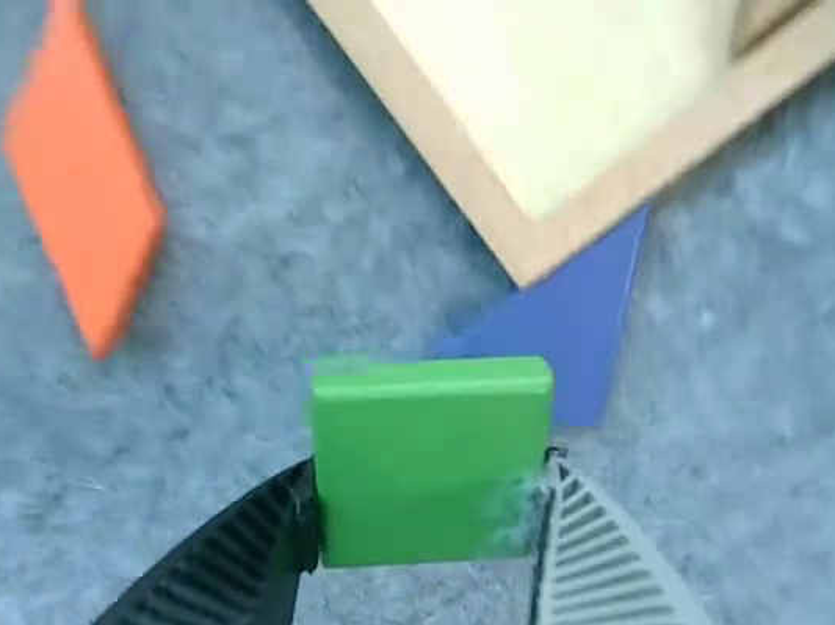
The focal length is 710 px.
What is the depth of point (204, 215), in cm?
16.2
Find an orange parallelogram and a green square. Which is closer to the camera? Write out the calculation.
Orange parallelogram: pixel (80, 188), depth ≈ 15.4 cm
Green square: pixel (431, 458), depth ≈ 11.7 cm
Depths: 11.7 < 15.4
Answer: green square
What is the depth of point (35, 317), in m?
0.17
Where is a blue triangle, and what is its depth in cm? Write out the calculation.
Pixel: (556, 321)
Edge pixels: (540, 281), (610, 387)
Apparent size = √((610 - 540)² + (387 - 281)²) = 127 px
Real size ≈ 2.8 cm
Depth = focal length · real size / apparent size = 710 · 2.8 / 127 = 15.7 cm
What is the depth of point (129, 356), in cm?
17.1
